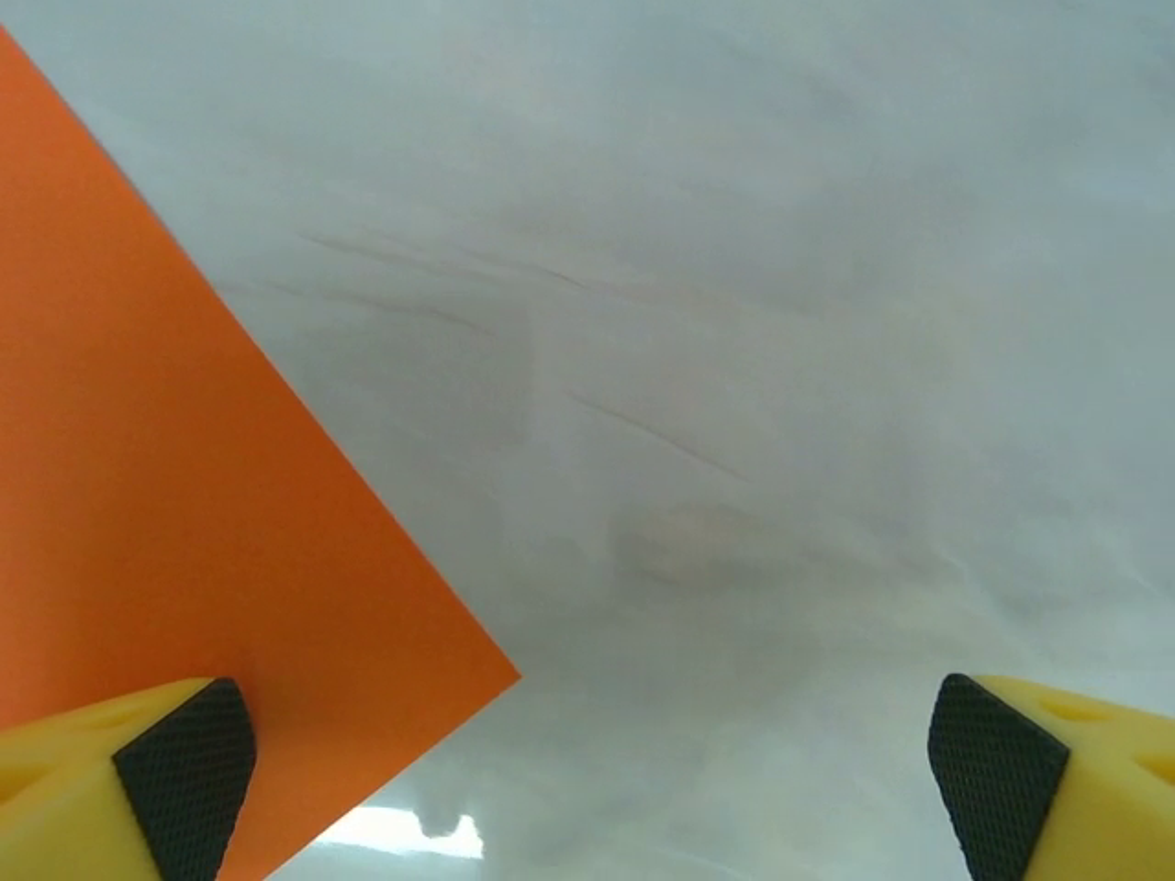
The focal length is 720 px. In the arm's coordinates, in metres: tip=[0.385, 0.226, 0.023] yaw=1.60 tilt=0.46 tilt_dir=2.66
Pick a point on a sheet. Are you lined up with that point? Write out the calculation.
Sheet: at (164, 496)
Spot straight below the gripper: (572, 683)
Gap right in the picture ≈ -0.052 m
Gap up in the picture ≈ 0.030 m
Picture right, in the arm's axes = (cos(yaw), sin(yaw)) = (cos(1.60), sin(1.60)) = (-0.029, 1.000)
Picture up, in the arm's axes = (-sin(yaw), cos(yaw)) = (-1.000, -0.029)
Move = gap right × picture right + gap up × picture up = -0.052 × (-0.029, 1.000) + 0.030 × (-1.000, -0.029) = (-0.028, -0.053) m
Goal = tip + move = (0.385, 0.226) + (-0.028, -0.053) = (0.357, 0.173) m
Length of the move = √((-0.028)² + (-0.053)²) = 0.060 m
Lined up (within 0.02 m)? 0.060 ≥ 0.02, so no
